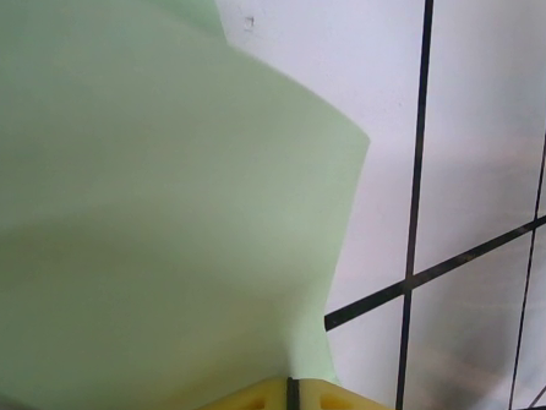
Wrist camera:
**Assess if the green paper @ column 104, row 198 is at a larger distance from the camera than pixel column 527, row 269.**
No.

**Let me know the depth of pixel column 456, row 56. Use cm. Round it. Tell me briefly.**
13 centimetres.

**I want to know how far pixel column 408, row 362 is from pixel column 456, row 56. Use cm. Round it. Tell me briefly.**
8 centimetres

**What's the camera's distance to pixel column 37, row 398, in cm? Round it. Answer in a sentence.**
Its depth is about 6 centimetres.

